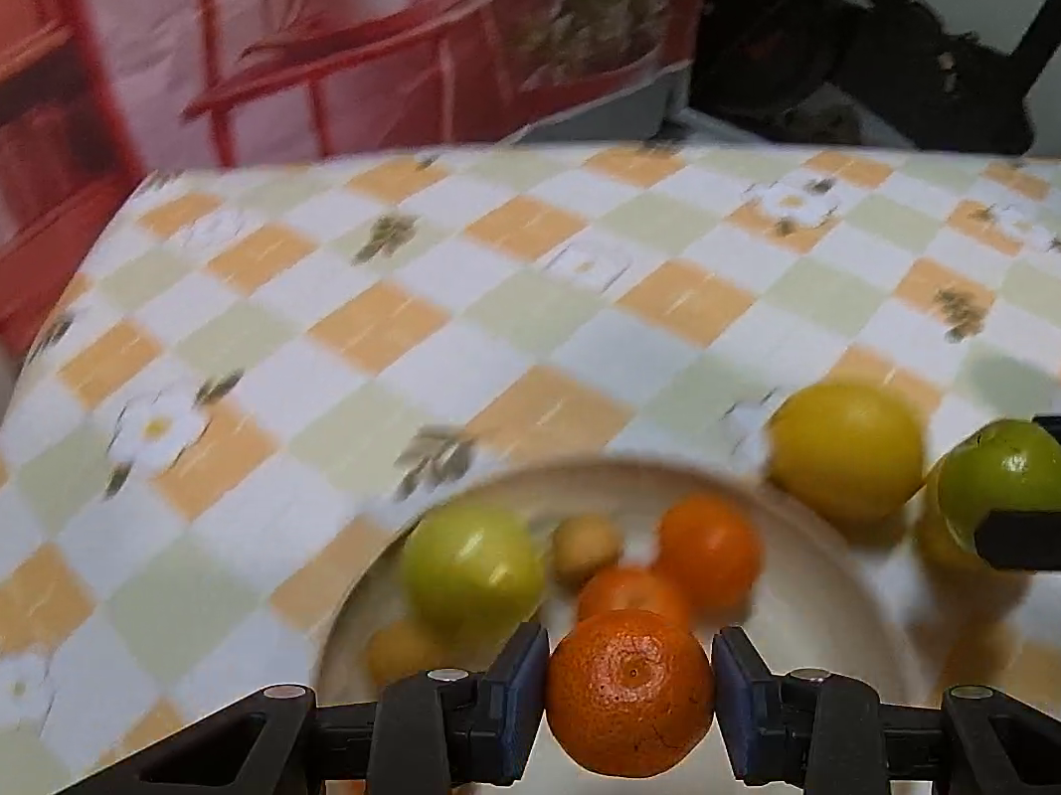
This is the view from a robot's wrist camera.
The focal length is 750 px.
Which horizontal direction in the frame leads the orange tangerine at pixel [631, 691] to the yellow lemon at pixel [847, 452]?
right
Pretend the robot grabs the exercise bike at pixel [932, 29] and brings it to the orange tangerine at pixel [631, 691]. Does the gripper carry it left or right in the frame?
left
Compared with the green apple at pixel [472, 568], is the cream plate at pixel [840, 591] on the right or the left in the picture?
right
